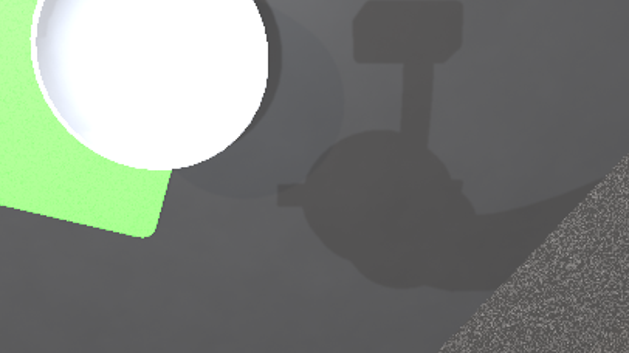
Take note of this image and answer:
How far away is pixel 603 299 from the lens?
164.4 centimetres

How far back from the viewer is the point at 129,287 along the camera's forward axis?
474 mm

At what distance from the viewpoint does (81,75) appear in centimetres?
35.7

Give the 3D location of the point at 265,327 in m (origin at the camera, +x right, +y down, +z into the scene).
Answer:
(-0.049, 0.151, 0.520)

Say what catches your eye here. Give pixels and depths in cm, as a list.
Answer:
- bowl [149, 51]: 37.7 cm

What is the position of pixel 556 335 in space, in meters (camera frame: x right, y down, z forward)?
(0.723, 0.484, 1.689)

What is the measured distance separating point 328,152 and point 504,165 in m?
0.150

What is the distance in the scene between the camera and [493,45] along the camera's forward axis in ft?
1.393

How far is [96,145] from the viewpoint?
1.137ft

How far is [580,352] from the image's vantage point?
1.738 meters

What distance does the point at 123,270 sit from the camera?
0.464 m

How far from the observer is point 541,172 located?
1.585ft
